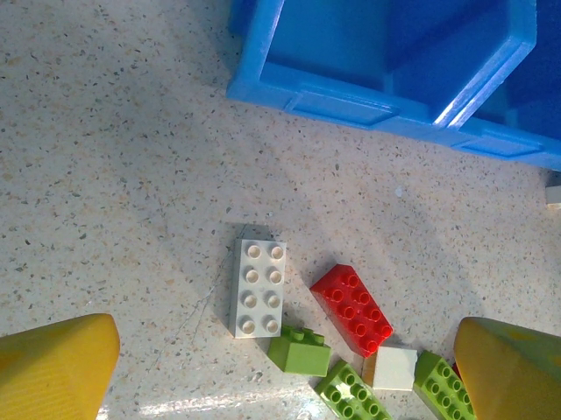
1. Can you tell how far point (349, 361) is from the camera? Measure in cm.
The camera is 26.6 centimetres from point (349, 361).
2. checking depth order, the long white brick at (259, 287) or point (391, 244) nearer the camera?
Closer: the long white brick at (259, 287)
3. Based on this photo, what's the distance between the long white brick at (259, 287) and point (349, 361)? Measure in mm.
approx 105 millimetres
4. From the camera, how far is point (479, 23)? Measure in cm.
Close to 21.0 centimetres.
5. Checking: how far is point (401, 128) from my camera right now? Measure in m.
Roughly 0.250 metres.
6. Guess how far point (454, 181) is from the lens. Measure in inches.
That's 12.6 inches.
